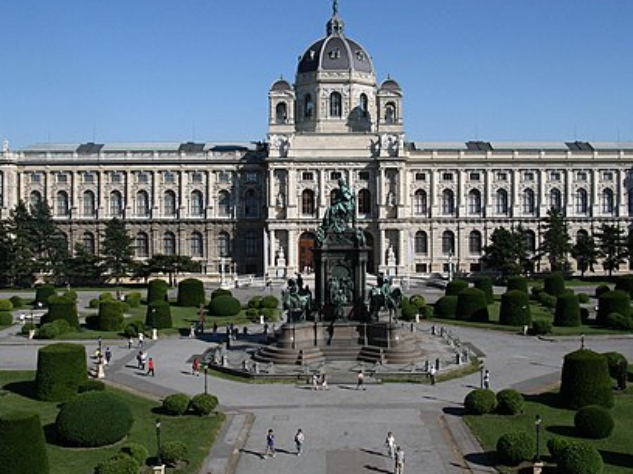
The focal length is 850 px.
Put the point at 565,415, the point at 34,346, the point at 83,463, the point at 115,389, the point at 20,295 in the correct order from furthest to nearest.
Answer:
the point at 20,295 → the point at 34,346 → the point at 115,389 → the point at 565,415 → the point at 83,463

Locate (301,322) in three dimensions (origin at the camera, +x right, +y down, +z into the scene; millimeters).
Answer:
(-757, 4503, 44447)

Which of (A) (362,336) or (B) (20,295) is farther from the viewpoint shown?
(B) (20,295)

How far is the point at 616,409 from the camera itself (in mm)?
33313

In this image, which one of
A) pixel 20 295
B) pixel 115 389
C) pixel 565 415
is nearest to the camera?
pixel 565 415

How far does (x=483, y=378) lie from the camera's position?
37118mm

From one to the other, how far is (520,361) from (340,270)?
35.2 feet

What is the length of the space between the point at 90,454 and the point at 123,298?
4782cm

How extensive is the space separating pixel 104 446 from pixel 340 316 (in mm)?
18417

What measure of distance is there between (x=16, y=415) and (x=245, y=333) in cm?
2809

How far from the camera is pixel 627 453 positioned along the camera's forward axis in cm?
2752

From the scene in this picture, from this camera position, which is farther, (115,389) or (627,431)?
(115,389)

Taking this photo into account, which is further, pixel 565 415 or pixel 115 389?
pixel 115 389

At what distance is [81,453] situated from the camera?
93.8 feet

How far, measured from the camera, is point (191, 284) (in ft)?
225

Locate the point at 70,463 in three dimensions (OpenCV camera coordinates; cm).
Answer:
(-778, 721, 2741)

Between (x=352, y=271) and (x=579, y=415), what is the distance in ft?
61.5

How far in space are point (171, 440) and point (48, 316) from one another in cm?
3018

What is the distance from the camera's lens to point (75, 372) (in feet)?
119

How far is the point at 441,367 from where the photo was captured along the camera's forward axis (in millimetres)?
41156

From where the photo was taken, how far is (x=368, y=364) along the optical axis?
42.0 m

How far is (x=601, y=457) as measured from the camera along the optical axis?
83.4 ft

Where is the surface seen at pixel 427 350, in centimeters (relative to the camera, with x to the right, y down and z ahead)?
(600, 616, 4563)
